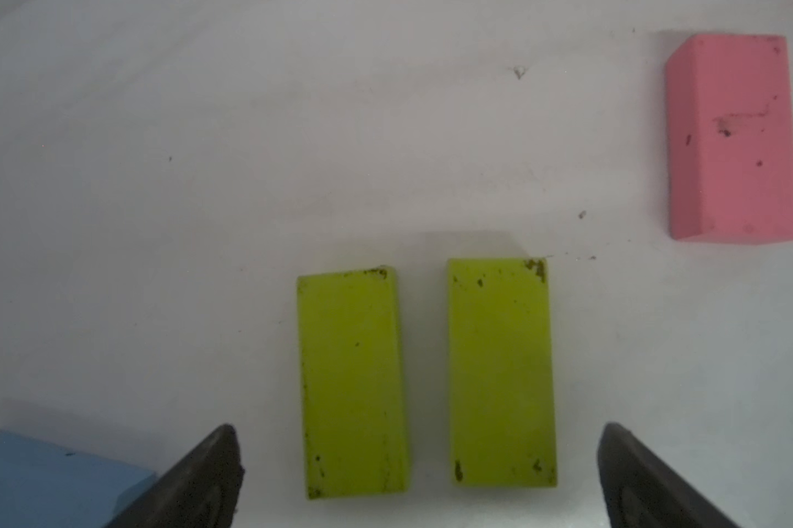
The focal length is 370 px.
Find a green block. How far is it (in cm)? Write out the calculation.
Location: (504, 446)
Edge pixels: (450, 373), (551, 372)
Size in pixels = √((551 - 450)² + (373 - 372)²) = 101 px
True size ≈ 3.0 cm
Distance from the camera = focal length × true size / size in pixels = 370 × 3.0 / 101 = 11.0 cm
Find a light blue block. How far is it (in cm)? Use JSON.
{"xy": [20, 496], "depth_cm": 11.0}
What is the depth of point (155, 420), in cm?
12.5
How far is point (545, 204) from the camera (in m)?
0.13
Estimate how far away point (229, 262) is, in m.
0.13
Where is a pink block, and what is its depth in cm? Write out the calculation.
Location: (731, 150)
Edge pixels: (730, 34), (736, 243)
Size in pixels = √((736 - 730)² + (243 - 34)²) = 209 px
True size ≈ 6.1 cm
Distance from the camera = focal length × true size / size in pixels = 370 × 6.1 / 209 = 10.8 cm
